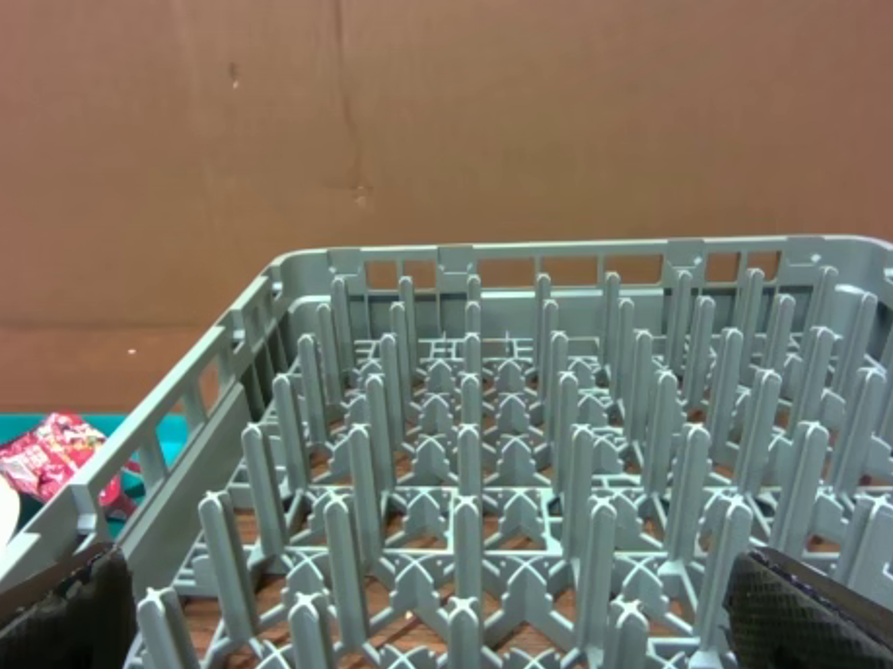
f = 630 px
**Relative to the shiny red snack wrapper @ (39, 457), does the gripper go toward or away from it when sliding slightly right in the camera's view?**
away from

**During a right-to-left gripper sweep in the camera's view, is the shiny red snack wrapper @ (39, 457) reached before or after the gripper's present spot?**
after

